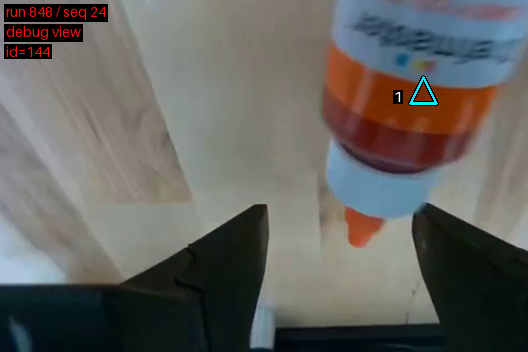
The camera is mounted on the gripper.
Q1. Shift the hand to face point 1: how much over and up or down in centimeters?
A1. 1.0 to the right, 4.6 up

